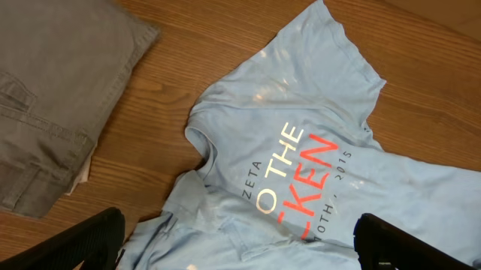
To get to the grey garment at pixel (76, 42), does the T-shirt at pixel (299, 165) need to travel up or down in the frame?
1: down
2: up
2
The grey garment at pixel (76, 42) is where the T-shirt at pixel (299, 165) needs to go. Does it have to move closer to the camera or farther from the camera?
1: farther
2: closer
2
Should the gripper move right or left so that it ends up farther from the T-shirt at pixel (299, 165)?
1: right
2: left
2
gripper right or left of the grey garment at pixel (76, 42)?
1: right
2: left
1
